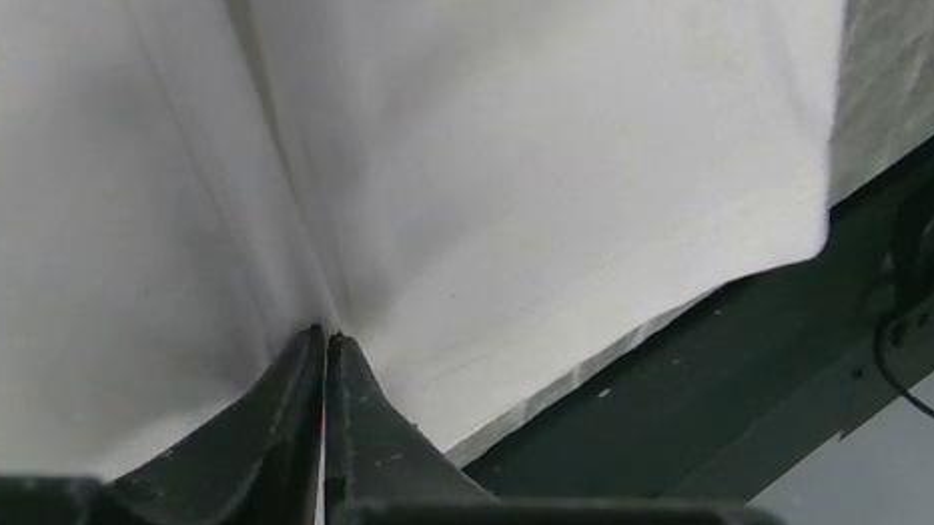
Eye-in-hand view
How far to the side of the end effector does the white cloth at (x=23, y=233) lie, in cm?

Left by 4.5 cm

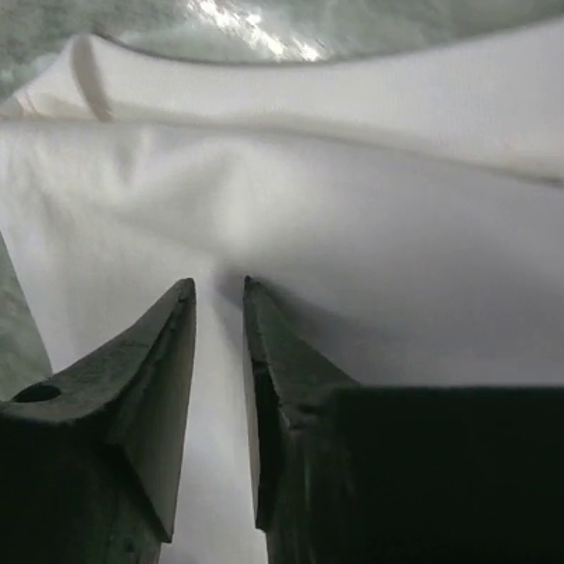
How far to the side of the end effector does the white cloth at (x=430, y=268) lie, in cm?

Right by 4.9 cm

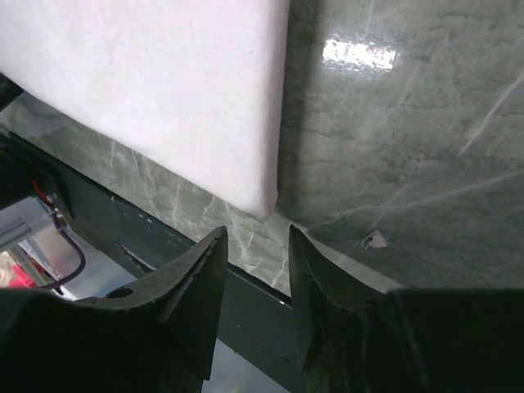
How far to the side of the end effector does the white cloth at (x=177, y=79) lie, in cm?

Left by 3.3 cm

